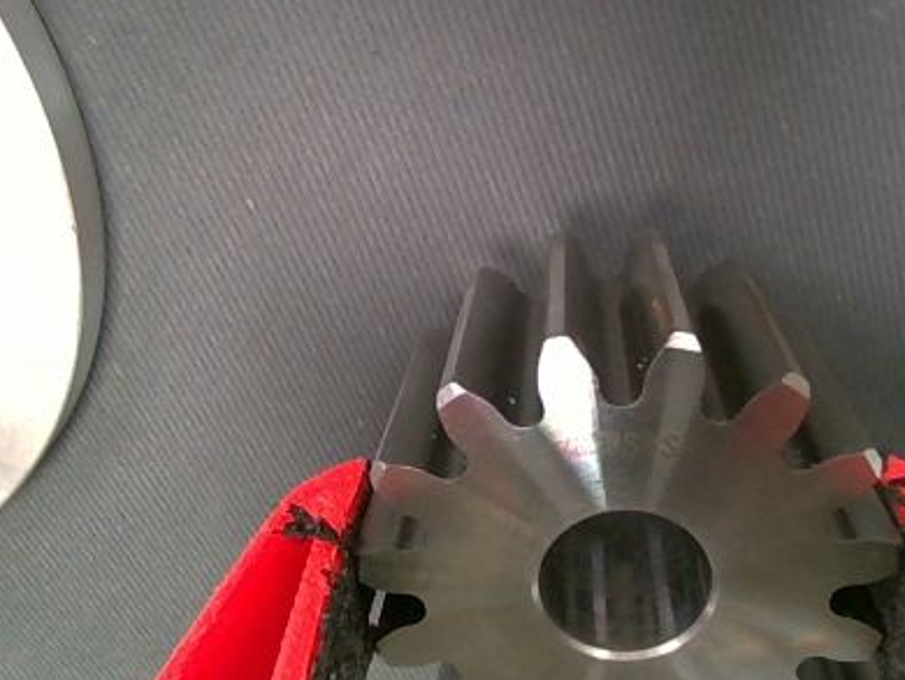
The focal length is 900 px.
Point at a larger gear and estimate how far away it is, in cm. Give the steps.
Position in the image: (627, 567)
Opposite edges: (372, 475), (892, 544)
Apparent size = √((892 - 372)² + (544 - 475)²) = 525 px
Real size ≈ 4.5 cm
Depth = focal length × real size / apparent size = 900 × 4.5 / 525 = 7.7 cm
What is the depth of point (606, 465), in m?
0.075
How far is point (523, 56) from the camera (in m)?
0.100
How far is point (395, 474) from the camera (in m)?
0.076
